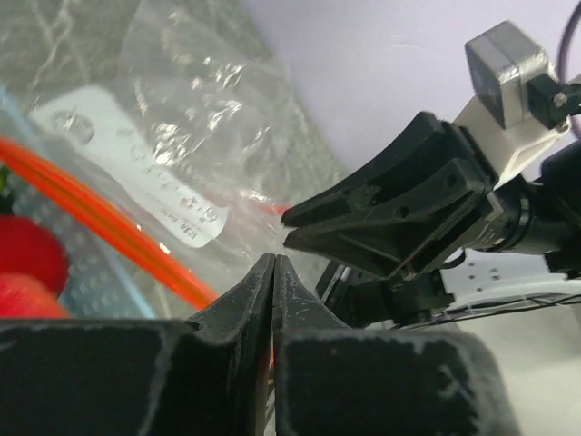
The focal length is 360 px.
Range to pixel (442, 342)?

It's about 3.4 centimeters away.

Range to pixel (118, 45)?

It's about 40.3 centimeters away.

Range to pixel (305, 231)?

It's about 23.5 centimeters away.

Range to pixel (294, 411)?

It's about 3.2 centimeters away.

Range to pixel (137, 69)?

It's about 41.2 centimeters away.

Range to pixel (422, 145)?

It's about 21.8 centimeters away.

